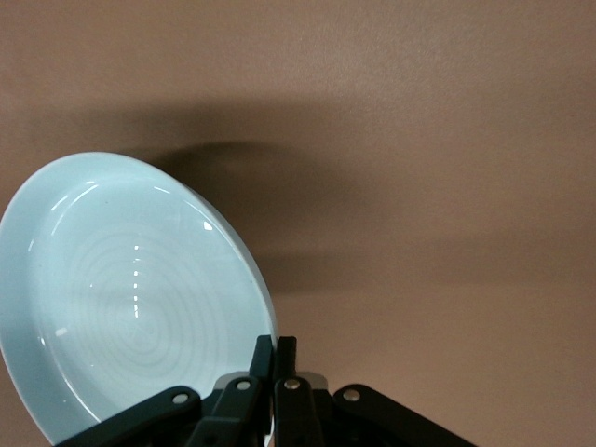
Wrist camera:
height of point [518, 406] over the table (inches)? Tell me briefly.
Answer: Its height is 0.0 in.
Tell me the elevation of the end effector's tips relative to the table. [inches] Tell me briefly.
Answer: I'd estimate 3.2 in.
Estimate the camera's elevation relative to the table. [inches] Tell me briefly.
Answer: The camera is at 8.6 in.
